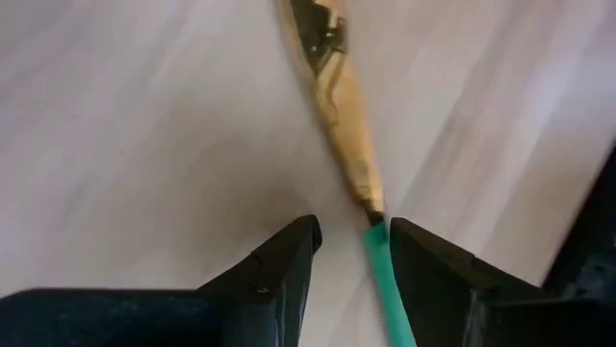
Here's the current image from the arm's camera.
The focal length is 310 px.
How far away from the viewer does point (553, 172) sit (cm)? 12.4 cm
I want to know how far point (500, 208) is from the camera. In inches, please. 4.8 in
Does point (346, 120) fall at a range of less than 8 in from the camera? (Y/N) Y
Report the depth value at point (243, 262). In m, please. 0.070 m
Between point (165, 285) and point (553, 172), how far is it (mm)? 147 mm
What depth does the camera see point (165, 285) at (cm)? 8.6 cm
